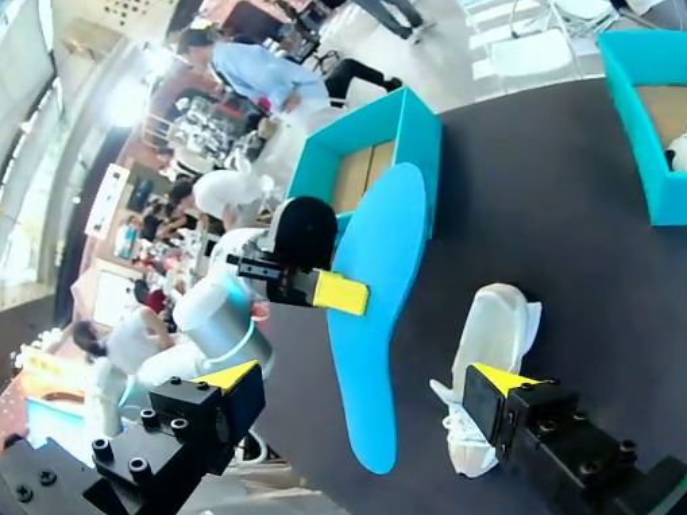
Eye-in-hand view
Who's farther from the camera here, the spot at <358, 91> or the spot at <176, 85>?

The spot at <176, 85>

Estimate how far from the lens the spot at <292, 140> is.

Approx. 3.4m

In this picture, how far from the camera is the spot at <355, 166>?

Approx. 0.8m

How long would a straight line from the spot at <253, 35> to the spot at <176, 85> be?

Approx. 1.9m

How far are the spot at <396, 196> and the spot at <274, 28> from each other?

Approx. 6.7m

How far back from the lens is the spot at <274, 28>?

Approx. 4.5m

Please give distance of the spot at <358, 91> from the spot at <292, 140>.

Approx. 1.2m

